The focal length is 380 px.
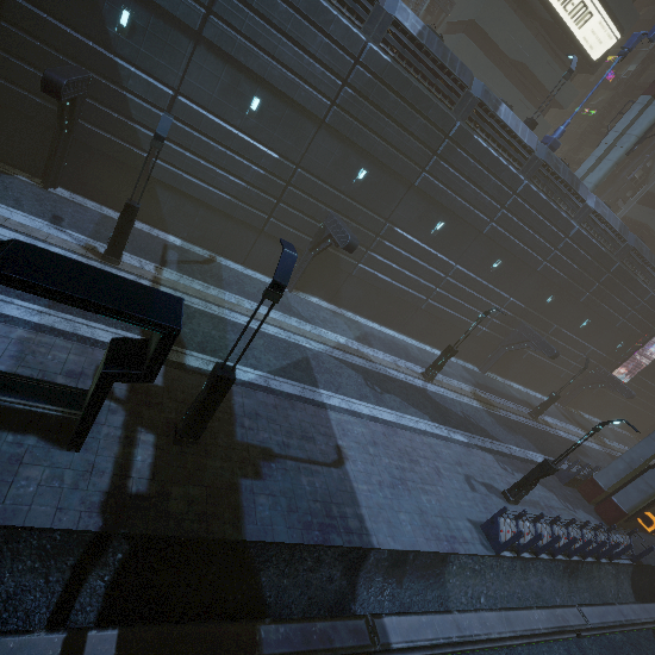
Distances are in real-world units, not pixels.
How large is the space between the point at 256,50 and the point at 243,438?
15105 mm

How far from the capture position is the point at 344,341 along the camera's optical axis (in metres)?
20.4

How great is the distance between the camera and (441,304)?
26108mm

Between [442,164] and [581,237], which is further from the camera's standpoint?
[581,237]

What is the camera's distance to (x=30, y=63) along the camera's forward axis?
532 inches

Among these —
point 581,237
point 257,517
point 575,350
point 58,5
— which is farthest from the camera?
point 575,350

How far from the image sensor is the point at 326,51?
1578cm

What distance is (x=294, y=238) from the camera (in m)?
20.4

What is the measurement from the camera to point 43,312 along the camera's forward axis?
10307mm

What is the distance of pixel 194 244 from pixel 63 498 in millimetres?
14397

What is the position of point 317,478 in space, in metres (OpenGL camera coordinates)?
(-0.32, -4.45, -11.45)

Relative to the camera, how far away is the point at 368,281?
2334 centimetres

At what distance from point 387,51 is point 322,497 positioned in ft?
60.4

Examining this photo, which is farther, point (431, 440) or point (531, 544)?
point (431, 440)

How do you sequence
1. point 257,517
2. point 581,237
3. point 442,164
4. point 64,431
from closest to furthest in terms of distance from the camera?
point 64,431
point 257,517
point 442,164
point 581,237

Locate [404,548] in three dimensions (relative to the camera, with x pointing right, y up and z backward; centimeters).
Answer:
(218, -634, -1128)

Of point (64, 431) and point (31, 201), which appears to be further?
point (31, 201)

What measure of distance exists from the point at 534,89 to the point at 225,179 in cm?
2961

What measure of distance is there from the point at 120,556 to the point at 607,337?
126ft

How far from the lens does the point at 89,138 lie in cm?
1530

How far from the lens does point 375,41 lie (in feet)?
53.8

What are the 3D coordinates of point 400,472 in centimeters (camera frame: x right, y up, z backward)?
(262, -521, -1408)

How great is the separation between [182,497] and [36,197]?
1359 cm
